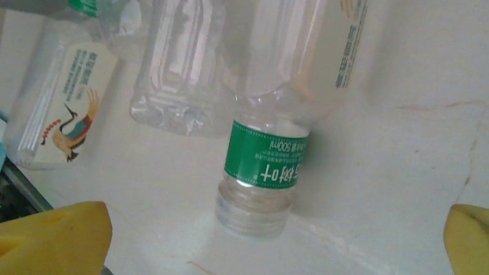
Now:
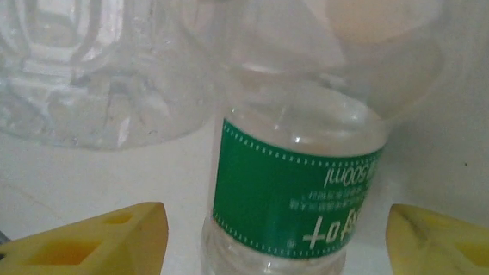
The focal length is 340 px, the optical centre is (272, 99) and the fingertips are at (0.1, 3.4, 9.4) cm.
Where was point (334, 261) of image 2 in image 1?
[279, 196]
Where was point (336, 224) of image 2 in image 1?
[276, 171]
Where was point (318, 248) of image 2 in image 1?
[267, 182]
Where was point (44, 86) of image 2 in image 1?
[164, 102]
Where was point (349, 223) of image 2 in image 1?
[284, 174]
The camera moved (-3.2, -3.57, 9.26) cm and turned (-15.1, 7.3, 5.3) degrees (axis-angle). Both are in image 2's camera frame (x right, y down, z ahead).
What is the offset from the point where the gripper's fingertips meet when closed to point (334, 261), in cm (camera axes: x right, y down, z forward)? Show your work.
In image 1: (279, 196)
Lens distortion: small
Without the rotation = (279, 196) rotated by (15.1, -7.3, -5.3) degrees = (240, 105)
Shift in y = 105 - 261 = -156 px
Pixels from centre = 105 - 99 = 6 px
Depth = (focal length * move down - pixels from centre * move ahead) / shift = (340 * (-3.57) - 6 * 9.26) / (-156) = (-1213.8 - 55.56) / (-156) = -1269.36 / (-156) = 8.1 cm
Right of the camera = (x - centre x) * depth / focal length = (334 - 272) * 8.1 / 340 = 1.5 cm
Down from the camera = (y - centre y) * depth / focal length = (261 - 99) * 8.1 / 340 = 3.9 cm
Offset = (right, down, depth) - fingertips = (1.5, 3.9, 8.1) - (0.1, 3.4, 9.4) = (1.4, 0.5, -1.3) cm
Between the fingers? yes
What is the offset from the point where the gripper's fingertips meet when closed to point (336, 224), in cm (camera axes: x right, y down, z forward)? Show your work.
In image 1: (276, 171)
Lens distortion: small
Without the rotation = (276, 171) rotated by (15.1, -7.3, -5.3) degrees = (235, 82)
Shift in y = 82 - 224 = -142 px
Pixels from centre = 82 - 99 = -17 px
Depth = (focal length * move down - pixels from centre * move ahead) / shift = (340 * (-3.57) - (-17) * 9.26) / (-142) = (-1213.8 - (-157.42)) / (-142) = -1056.38 / (-142) = 7.4 cm
Right of the camera = (x - centre x) * depth / focal length = (336 - 272) * 7.4 / 340 = 1.4 cm
Down from the camera = (y - centre y) * depth / focal length = (224 - 99) * 7.4 / 340 = 2.7 cm
Offset = (right, down, depth) - fingertips = (1.4, 2.7, 7.4) - (0.1, 3.4, 9.4) = (1.3, -0.7, -2.0) cm
Between the fingers? maybe
